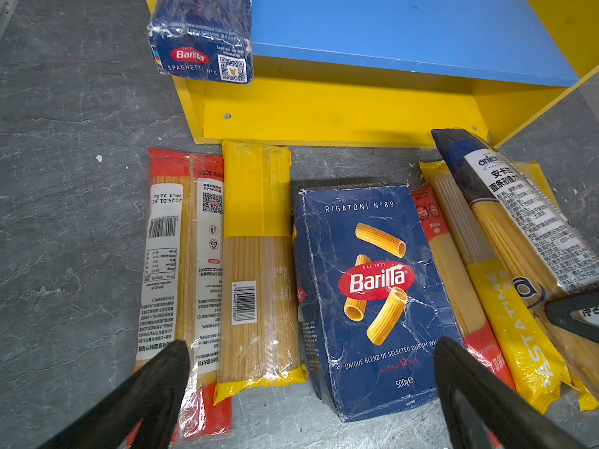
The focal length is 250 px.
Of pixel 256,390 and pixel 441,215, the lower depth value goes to pixel 256,390.
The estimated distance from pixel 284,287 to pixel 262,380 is 8.1 cm.
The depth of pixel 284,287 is 27.3 cm.
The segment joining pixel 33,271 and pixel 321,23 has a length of 38.0 cm.
